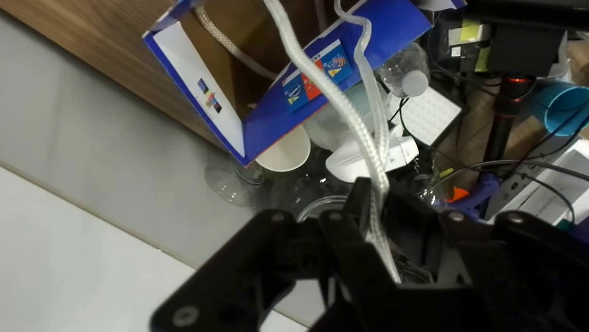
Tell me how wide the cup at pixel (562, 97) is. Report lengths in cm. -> 7.6 cm
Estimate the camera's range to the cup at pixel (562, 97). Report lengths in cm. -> 55.8 cm
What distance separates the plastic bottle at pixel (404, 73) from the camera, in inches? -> 16.7 in
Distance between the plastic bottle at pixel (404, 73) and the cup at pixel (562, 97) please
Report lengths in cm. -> 29.9 cm
